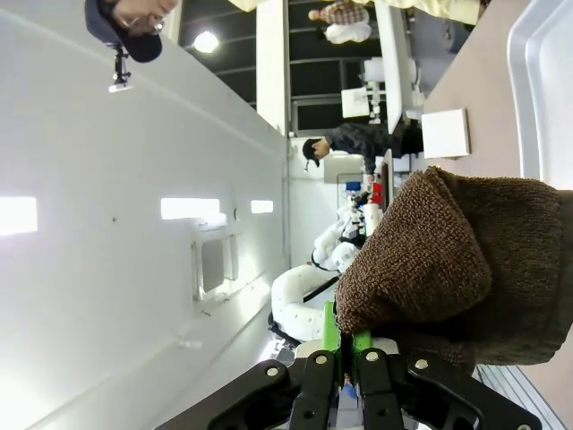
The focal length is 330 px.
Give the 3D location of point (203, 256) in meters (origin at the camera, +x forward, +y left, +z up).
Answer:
(3.171, 0.774, -0.314)

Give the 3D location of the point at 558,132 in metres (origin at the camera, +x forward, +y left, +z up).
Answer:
(0.280, -0.333, 0.112)

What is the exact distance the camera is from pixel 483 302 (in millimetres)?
114

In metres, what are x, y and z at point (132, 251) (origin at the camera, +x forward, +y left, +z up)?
(2.187, 1.071, -0.189)

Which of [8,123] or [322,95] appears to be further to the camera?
[322,95]

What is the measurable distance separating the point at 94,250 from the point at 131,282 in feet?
1.41

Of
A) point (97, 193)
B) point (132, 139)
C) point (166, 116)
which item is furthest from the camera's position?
point (166, 116)

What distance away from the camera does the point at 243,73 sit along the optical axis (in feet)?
20.85

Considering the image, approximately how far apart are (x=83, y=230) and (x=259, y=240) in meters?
3.22

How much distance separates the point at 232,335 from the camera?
12.347 ft

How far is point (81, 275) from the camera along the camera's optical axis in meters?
1.69

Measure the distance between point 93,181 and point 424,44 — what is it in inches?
146.38

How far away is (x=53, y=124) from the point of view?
1.46 meters

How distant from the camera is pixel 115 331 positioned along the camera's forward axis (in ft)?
6.36

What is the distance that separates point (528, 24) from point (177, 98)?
294.9cm

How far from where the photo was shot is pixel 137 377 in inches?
81.56

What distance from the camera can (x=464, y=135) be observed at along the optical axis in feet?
2.01

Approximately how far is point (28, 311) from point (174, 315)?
4.803 ft

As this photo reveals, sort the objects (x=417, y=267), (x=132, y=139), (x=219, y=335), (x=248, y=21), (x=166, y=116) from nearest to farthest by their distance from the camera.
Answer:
(x=417, y=267)
(x=132, y=139)
(x=166, y=116)
(x=219, y=335)
(x=248, y=21)

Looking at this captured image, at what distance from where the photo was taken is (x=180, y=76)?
2.80 metres

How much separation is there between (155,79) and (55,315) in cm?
198.1

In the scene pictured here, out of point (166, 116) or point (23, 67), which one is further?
point (166, 116)
